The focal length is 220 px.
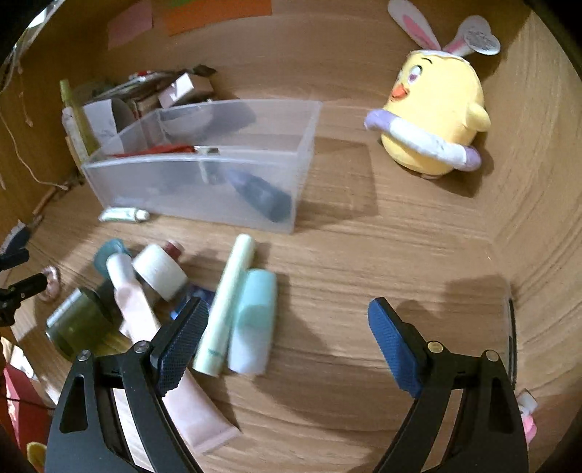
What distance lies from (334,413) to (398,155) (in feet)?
0.883

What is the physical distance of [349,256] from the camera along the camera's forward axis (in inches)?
6.96

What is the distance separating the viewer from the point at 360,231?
0.635ft

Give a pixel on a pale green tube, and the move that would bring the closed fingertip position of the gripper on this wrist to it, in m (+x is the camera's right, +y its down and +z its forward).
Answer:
(227, 305), offset (-0.039, 0.005, 0.008)

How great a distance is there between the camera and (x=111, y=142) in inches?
7.94

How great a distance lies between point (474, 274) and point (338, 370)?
15.8cm

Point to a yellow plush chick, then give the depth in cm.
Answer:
(432,120), 17.5 cm

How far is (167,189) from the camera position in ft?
0.589

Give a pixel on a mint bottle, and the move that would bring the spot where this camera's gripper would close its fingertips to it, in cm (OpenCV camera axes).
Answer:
(252, 320), offset (-2.2, 1.2, 0.1)

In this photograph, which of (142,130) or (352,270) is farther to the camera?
(142,130)

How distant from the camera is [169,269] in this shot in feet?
0.449

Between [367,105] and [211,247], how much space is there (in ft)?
1.094

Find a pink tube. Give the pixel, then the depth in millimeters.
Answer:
(145, 320), 112 millimeters

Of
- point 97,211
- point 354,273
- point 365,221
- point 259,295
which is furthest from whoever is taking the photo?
point 97,211

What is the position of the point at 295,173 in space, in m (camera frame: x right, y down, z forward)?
(0.005, -0.044, 0.142)

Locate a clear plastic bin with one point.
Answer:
(204, 170)

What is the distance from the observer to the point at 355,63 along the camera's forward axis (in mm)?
260

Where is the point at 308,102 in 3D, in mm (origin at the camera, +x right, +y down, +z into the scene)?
(26, -167, 231)

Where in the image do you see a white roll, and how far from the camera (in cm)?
(159, 271), 13.2 cm

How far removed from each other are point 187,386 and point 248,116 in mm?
296

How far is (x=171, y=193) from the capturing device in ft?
0.599

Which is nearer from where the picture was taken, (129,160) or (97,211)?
(129,160)

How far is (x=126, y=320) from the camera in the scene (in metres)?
0.114
